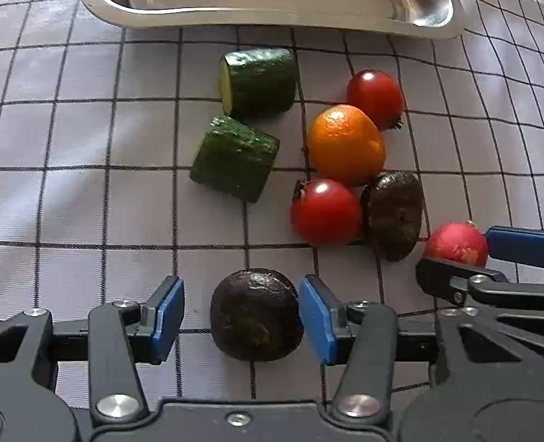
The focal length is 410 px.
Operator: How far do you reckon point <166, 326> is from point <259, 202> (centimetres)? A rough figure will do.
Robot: 11cm
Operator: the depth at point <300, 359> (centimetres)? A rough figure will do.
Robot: 20cm
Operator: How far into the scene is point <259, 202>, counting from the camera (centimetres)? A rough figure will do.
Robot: 21cm
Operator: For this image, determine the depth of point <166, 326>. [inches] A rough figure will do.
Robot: 4in
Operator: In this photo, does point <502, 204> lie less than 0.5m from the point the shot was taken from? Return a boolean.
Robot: true
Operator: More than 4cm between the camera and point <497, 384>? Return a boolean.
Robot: true
